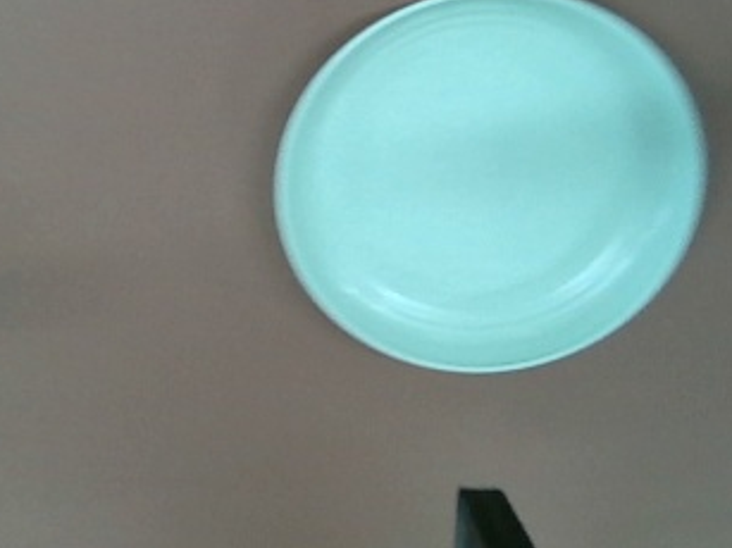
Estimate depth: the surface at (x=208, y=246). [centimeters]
48.4 cm

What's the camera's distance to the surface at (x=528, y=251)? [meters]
0.482 m

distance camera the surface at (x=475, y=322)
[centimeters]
49.4 cm

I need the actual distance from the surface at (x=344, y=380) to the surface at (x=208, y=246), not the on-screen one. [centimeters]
10.9 cm

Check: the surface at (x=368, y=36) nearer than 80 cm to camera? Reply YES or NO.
YES

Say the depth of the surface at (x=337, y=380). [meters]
0.523 m

